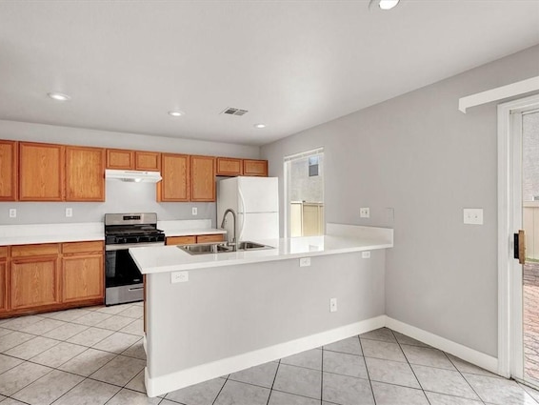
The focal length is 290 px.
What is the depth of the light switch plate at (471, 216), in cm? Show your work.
Edge pixels: (462, 216), (483, 216)
Physical size ≈ 16.6 cm
Apparent size = 483 - 462 = 21 px
Distance from the camera = focal length * physical size / apparent size = 290 * 16.6 / 21 = 229.2 cm
